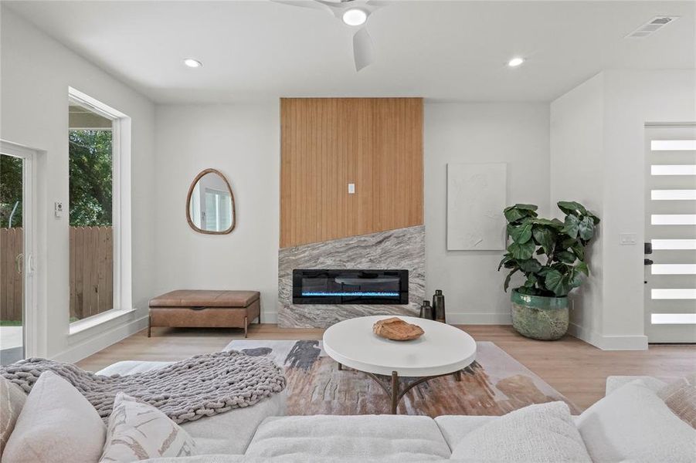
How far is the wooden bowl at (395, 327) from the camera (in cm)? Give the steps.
Endpoints: (373, 324), (421, 335)
True size ≈ 34.4 cm
Apparent size = √((421 - 373)² + (335 - 324)²) = 49 px
Focal length ≈ 340 px
Depth = focal length × true size / apparent size = 340 × 34.4 / 49 = 238.7 cm
